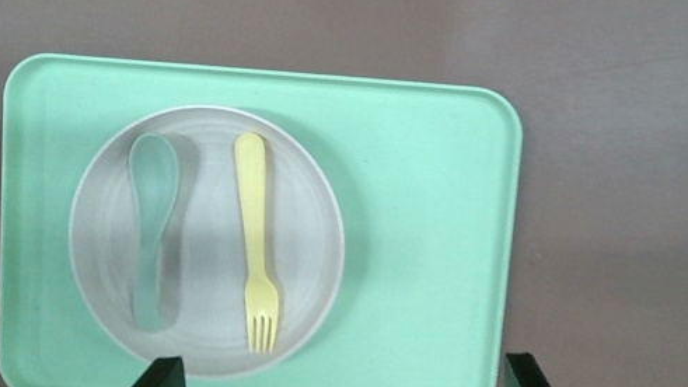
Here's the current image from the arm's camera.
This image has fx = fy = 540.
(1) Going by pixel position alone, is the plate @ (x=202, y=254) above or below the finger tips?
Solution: In the picture, the plate @ (x=202, y=254) is above the finger tips.
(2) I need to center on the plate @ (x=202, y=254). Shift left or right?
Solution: Left, as far as I can tell.
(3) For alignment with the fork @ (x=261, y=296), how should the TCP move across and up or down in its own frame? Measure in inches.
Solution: To line the gripper up with the fork @ (x=261, y=296) in its own frame, it should move 3.0 in to the left and 2.5 in down.
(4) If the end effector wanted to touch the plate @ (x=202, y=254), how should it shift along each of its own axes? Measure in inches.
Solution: In the end effector's own frame, reaching the plate @ (x=202, y=254) takes a move of 4.8 in to the left, 1.4 in down and 9.5 in forward.
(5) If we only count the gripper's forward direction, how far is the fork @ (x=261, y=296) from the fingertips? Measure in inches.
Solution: Something like 9.2 in.
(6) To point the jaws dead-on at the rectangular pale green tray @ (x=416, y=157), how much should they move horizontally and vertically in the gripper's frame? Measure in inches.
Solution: You'd move 1.5 in to the right and 1.5 in up.
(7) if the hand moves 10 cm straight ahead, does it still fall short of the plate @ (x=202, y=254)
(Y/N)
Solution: Y
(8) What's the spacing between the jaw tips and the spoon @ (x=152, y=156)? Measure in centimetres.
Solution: Looks like 27.7 cm.
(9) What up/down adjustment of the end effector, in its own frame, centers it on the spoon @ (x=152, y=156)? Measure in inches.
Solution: In the gripper's own frame, the vertical correction needed to align with the spoon @ (x=152, y=156) is 1.6 in up.
